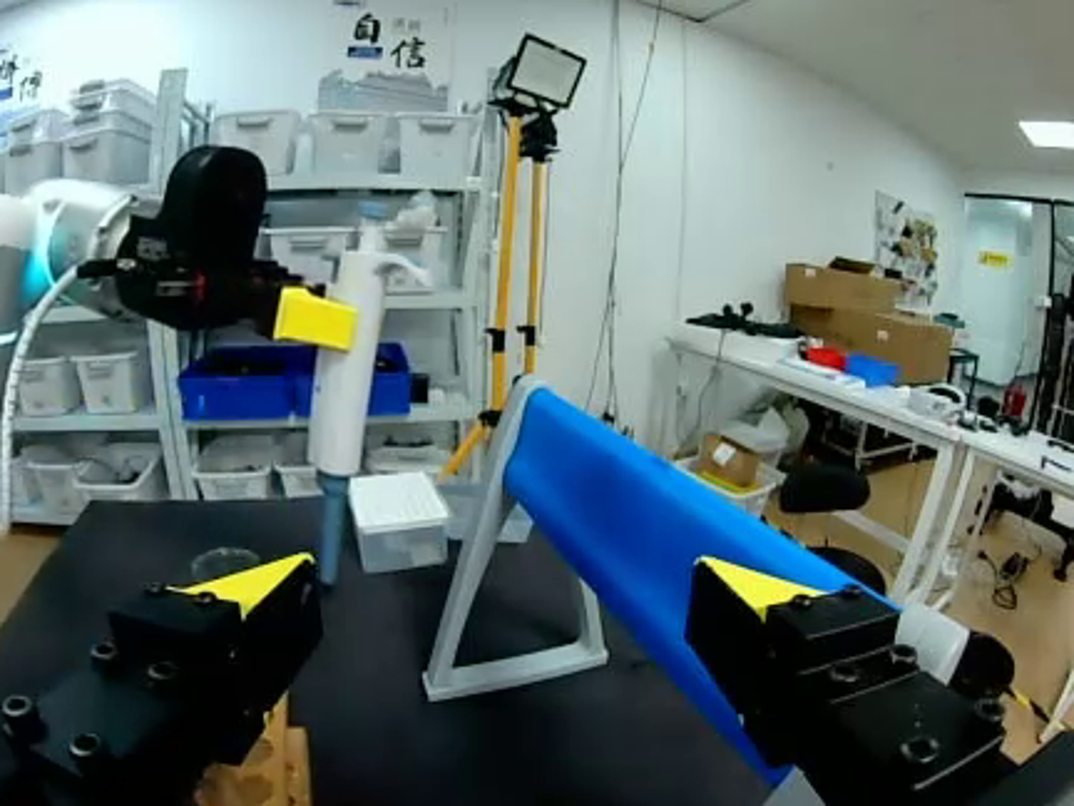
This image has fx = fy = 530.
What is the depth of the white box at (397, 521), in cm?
58.9
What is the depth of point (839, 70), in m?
2.636
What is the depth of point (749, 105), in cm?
267.0
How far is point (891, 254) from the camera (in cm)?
335.1
